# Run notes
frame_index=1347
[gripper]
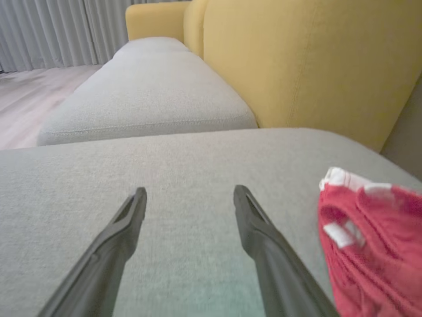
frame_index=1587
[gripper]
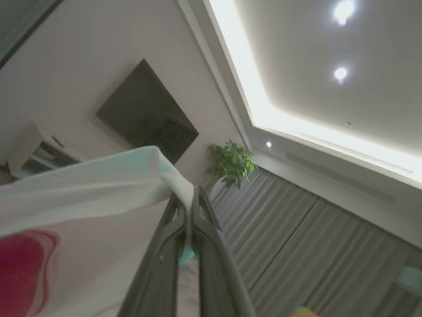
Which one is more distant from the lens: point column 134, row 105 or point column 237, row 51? point column 237, row 51
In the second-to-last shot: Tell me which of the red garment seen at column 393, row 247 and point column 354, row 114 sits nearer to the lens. red garment seen at column 393, row 247
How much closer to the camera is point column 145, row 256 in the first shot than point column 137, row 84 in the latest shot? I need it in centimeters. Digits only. 199.9
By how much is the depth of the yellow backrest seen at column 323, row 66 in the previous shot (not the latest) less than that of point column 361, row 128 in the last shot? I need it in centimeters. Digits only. 202.3
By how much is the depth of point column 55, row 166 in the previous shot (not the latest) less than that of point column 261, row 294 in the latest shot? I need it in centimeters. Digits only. 270.5
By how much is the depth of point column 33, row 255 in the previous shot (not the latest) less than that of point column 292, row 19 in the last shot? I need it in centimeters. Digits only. 185.4
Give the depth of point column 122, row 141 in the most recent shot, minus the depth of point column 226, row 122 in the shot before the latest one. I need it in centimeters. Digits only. 175.3
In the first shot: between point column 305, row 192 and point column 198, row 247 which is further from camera point column 305, row 192
